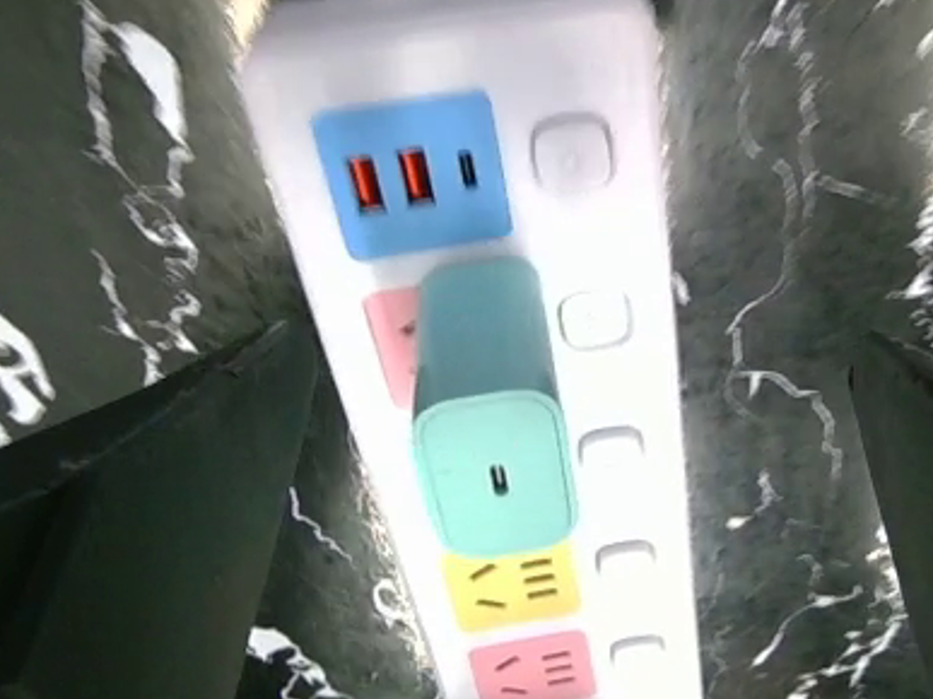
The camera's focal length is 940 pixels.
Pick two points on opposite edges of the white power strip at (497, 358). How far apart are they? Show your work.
Physical span ≈ 7.7 cm
Edges: (334, 370), (675, 347)
Span in pixels = √((675 - 334)² + (370 - 347)²) = 342 px
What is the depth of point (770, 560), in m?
0.310
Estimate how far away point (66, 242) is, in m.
0.215
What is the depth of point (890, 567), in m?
0.320
